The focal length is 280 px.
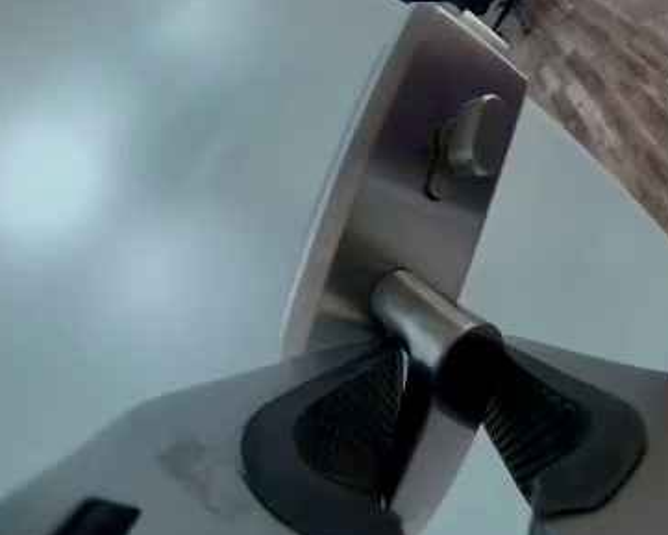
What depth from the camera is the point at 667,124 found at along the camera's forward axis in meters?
0.432

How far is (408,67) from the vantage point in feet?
0.293

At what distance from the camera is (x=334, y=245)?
11.0 centimetres

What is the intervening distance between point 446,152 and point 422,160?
0.034 feet

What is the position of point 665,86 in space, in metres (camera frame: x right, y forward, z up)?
(1.212, 0.407, 0.643)

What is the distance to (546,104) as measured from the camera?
102.2cm

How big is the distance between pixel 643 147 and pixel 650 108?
0.189 meters

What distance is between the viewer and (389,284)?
0.109m

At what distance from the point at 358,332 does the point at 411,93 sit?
9.9cm

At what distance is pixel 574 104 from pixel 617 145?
384 mm

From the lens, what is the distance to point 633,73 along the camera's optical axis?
52.8 centimetres

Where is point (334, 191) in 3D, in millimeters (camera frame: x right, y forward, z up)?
(-1, 107, 29)

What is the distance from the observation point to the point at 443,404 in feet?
0.299

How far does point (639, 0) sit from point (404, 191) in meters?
1.874

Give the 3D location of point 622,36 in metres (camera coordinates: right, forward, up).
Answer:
(1.295, 0.540, 1.069)

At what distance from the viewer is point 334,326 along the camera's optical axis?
11.8 cm

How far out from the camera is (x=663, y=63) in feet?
1.279
